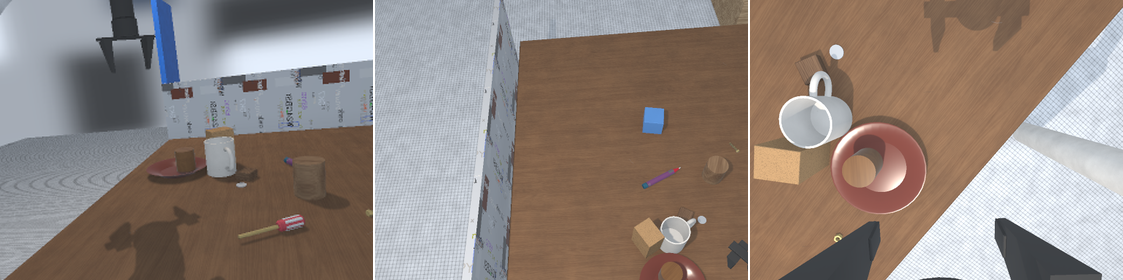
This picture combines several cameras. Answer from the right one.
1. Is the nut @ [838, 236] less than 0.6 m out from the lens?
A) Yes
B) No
A) Yes
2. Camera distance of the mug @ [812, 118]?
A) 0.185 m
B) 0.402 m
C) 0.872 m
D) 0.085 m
B) 0.402 m
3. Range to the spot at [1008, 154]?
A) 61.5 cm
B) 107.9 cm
B) 107.9 cm
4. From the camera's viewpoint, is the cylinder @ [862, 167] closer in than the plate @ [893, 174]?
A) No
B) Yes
B) Yes
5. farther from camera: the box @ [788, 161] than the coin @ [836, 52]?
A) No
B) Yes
A) No
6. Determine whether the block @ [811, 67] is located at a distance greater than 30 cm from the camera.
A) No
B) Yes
B) Yes
